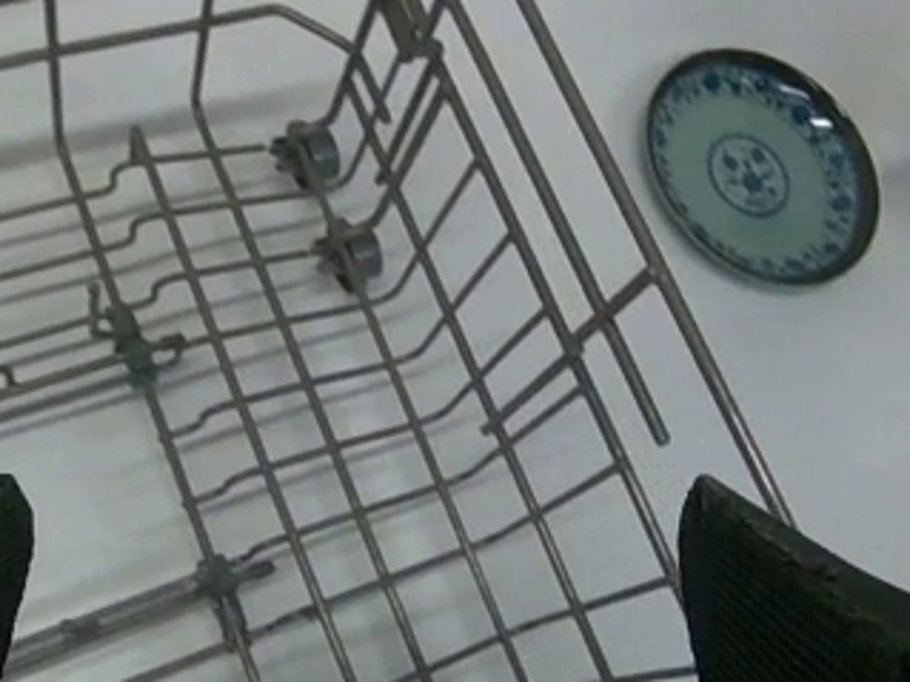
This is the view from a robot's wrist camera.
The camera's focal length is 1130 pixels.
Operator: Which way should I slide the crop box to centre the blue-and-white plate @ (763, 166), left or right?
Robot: right
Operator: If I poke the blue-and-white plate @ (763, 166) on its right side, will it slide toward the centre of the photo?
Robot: yes
